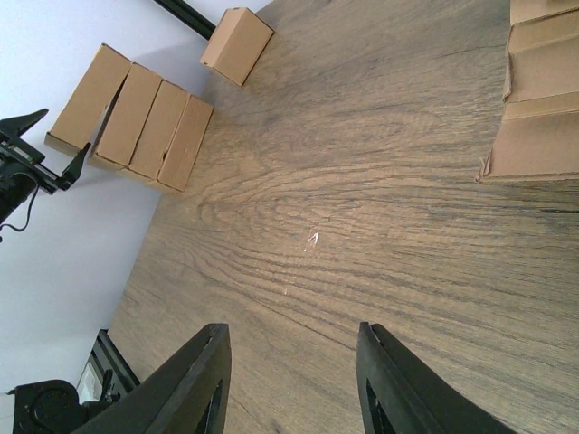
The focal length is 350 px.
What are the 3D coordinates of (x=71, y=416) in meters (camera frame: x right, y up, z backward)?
(-0.267, -0.247, -0.431)

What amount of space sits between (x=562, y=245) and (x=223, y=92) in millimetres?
623

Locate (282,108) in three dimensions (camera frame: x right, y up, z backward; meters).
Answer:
(-0.007, 0.151, -0.492)

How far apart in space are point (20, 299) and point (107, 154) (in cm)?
34.1

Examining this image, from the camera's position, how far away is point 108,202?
746 millimetres

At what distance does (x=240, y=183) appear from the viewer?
509mm

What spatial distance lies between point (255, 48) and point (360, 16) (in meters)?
0.232

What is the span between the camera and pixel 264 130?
1.678 feet

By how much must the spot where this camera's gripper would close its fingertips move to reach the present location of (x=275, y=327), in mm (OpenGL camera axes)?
(-14, -76, -255)

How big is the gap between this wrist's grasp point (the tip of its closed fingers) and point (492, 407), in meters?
0.169

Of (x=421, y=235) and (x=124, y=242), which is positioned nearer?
(x=421, y=235)

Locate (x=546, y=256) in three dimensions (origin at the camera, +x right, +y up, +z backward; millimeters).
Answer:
(151, -23, -203)

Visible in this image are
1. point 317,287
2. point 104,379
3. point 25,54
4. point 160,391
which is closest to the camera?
point 160,391

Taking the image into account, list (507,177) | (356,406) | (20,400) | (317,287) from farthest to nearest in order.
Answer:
1. (20,400)
2. (317,287)
3. (356,406)
4. (507,177)

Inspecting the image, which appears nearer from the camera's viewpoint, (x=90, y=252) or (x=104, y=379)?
(x=104, y=379)

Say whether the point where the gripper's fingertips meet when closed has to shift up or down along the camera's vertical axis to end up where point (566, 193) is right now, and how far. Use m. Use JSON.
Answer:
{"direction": "up", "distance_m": 0.048}

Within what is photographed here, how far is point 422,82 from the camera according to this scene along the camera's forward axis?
12.56 inches

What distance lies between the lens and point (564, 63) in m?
0.214

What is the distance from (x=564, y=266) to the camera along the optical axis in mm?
195

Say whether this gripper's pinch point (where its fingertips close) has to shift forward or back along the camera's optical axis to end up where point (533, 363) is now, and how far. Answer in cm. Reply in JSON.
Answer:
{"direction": "forward", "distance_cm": 9.5}

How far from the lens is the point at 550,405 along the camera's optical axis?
180mm

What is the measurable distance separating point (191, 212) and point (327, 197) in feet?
1.034

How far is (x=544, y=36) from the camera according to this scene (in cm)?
23.4

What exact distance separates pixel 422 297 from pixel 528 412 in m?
0.086

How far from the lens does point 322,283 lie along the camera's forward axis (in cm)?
32.4

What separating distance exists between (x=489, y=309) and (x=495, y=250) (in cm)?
3.8
